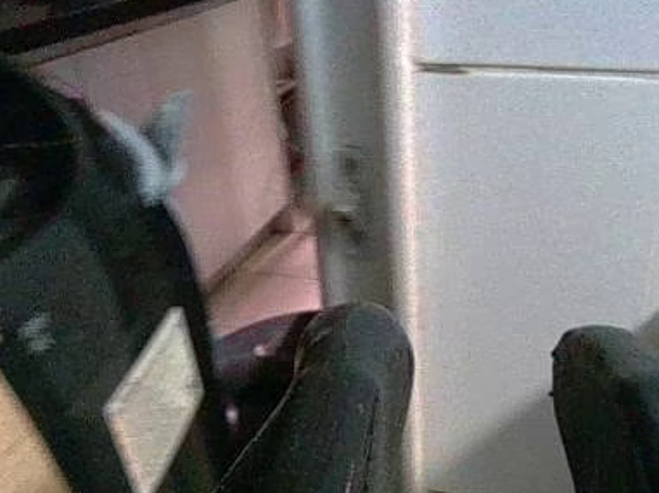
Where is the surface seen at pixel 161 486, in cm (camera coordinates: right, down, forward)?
(-6.5, 9.5, 28.0)

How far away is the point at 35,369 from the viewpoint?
0.712 ft

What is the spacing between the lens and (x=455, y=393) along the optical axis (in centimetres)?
39.9

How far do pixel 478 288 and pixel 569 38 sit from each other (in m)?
0.133

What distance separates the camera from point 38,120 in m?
0.275

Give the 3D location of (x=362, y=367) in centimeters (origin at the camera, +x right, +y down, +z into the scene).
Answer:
(0.4, 1.4, 7.8)

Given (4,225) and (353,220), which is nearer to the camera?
(4,225)

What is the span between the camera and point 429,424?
16.41 inches

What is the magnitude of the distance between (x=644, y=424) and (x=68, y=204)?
21.8 cm

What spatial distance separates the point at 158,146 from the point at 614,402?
263mm

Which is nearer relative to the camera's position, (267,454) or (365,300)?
(267,454)

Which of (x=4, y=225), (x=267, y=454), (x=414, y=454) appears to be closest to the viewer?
(x=267, y=454)

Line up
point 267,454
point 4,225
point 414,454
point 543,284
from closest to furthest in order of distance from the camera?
point 267,454 → point 4,225 → point 543,284 → point 414,454

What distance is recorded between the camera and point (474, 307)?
0.366 metres

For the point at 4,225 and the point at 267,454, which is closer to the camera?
the point at 267,454

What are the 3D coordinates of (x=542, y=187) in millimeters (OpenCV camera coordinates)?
(100, -28, 321)

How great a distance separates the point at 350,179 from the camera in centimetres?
34.5

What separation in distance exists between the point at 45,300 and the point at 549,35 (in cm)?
21.6

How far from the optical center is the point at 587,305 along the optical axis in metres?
0.345

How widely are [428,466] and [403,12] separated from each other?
0.904 ft

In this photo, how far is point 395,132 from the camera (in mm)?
326

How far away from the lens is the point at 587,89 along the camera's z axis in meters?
0.293

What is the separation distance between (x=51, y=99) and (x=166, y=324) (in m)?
0.094
